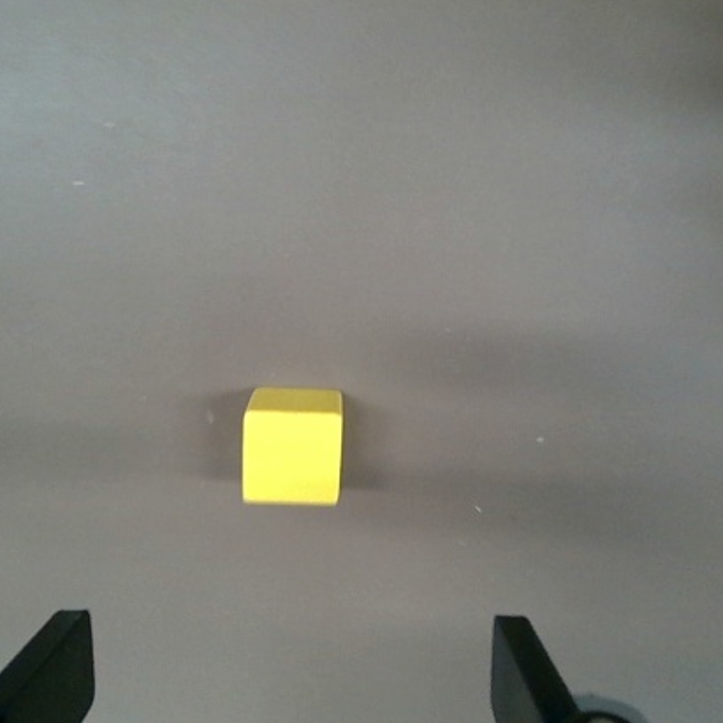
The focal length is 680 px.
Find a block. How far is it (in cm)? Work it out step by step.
Location: (291, 424)
Opposite edges: (243, 445), (340, 445)
Span in the image = 340 − 243 = 97 px
Physical span ≈ 4.9 cm
Depth = focal length × physical span ÷ span in the image = 680 × 4.9 ÷ 97 = 34.4 cm
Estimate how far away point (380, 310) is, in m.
0.375
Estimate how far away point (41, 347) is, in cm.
37.5
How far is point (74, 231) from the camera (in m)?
0.360
